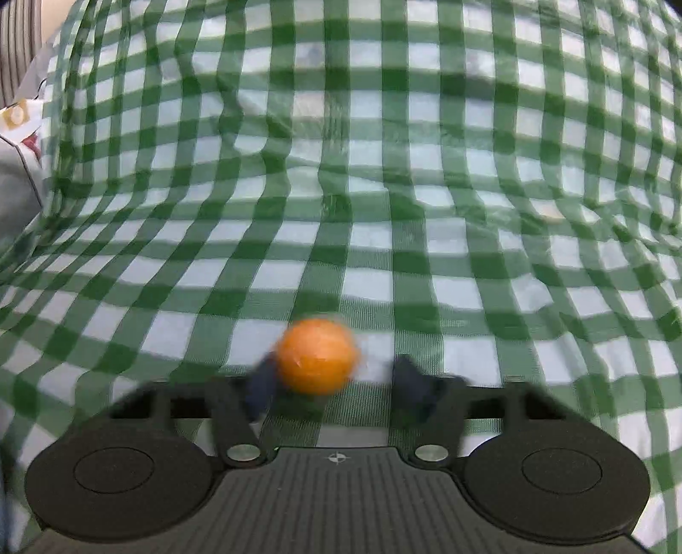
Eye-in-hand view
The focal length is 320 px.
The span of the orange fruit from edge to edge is 36 mm.
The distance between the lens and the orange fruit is 138 mm.
